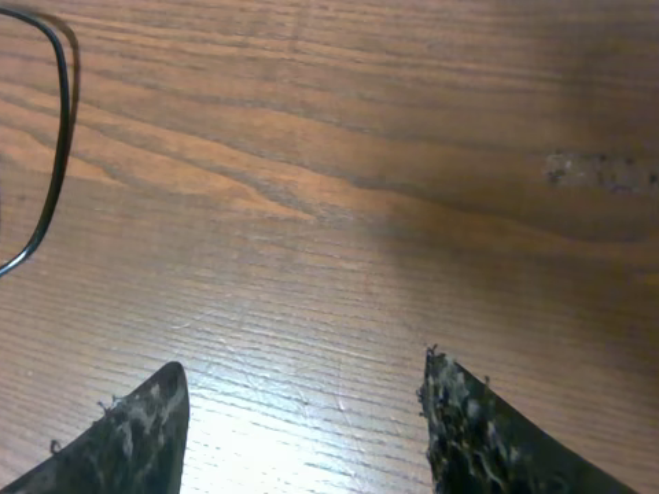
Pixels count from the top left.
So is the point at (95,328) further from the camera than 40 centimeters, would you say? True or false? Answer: False
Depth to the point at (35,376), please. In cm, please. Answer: Around 22 centimeters.
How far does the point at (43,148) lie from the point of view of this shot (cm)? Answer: Around 23 centimeters.
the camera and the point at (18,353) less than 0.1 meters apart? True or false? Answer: False
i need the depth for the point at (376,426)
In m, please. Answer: Maybe 0.20 meters.
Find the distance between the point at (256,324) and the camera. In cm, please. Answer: 21 centimeters.
